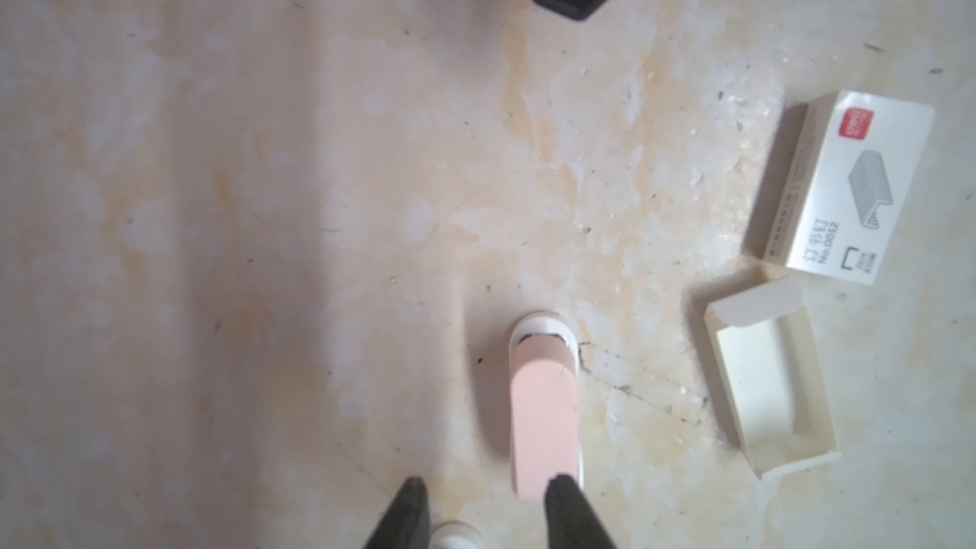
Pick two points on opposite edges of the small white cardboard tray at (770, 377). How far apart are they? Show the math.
Actual span ≈ 6.4 cm
Edges: (749, 289), (796, 471)
Apparent span = √((796 - 749)² + (471 - 289)²) = 188 px
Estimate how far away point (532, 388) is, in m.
0.13
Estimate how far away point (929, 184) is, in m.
0.14
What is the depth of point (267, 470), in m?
0.19
